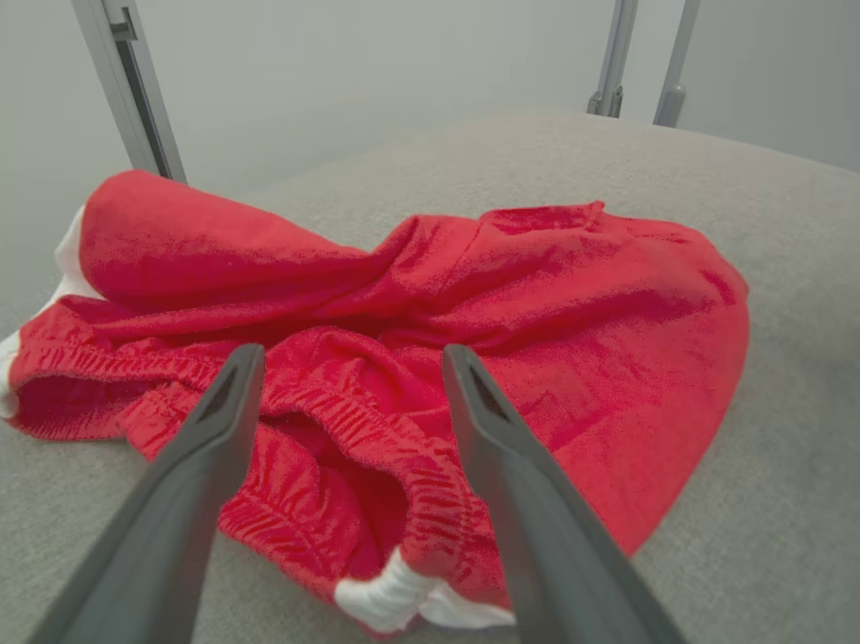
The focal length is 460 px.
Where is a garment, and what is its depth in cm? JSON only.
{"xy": [592, 299], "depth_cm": 18.4}
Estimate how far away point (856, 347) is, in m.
0.220
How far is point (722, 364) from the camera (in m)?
0.184
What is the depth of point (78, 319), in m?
0.185
